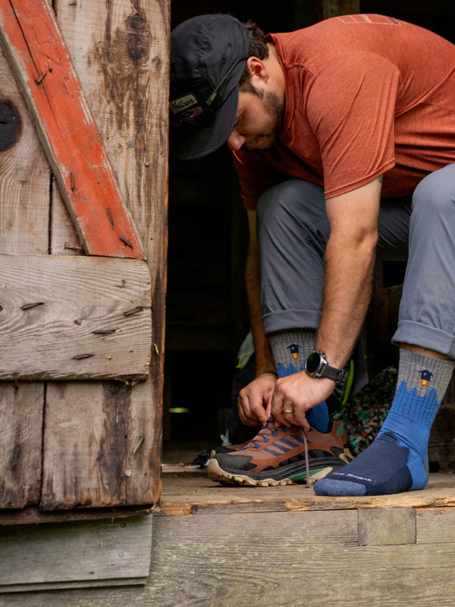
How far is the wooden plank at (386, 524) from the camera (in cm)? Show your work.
Edges: (357, 527), (416, 526)
Physical span ~ 12.9 cm
Span in pixels = sqrt((416 - 357)**2 + (527 - 526)**2) = 59 px
Focal length ~ 690 px
Distance from the camera = focal length * physical span / span in pixels = 690 * 12.9 / 59 = 150.9 cm
